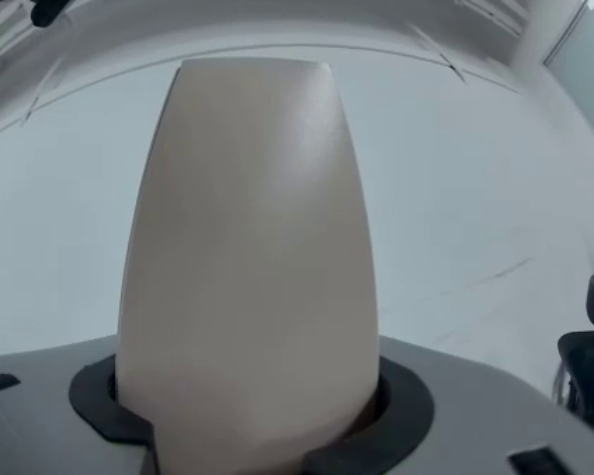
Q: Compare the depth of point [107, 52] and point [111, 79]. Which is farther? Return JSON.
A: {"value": "point [107, 52]"}
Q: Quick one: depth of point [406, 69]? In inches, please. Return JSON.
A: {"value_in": 32.7}
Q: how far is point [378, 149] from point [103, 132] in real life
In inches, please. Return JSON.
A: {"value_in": 37.6}
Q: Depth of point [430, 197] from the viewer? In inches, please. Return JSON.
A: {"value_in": 24.0}
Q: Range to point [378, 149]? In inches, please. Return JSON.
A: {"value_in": 24.9}
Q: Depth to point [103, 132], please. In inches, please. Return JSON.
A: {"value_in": 19.7}
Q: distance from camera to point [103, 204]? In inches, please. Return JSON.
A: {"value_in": 17.3}
